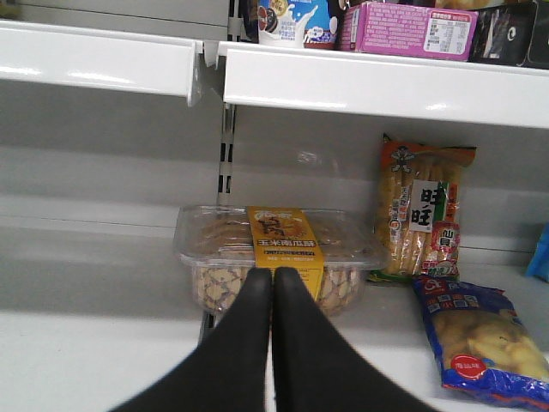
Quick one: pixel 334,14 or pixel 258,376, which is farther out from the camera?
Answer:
Pixel 334,14.
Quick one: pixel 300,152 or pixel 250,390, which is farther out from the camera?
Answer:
Pixel 300,152.
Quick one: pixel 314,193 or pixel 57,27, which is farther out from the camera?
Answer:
Pixel 314,193.
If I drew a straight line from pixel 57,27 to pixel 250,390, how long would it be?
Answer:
Approximately 9.5 in.
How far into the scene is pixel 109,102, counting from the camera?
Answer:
Approximately 23.2 in.
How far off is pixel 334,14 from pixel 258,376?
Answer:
Approximately 12.9 in.
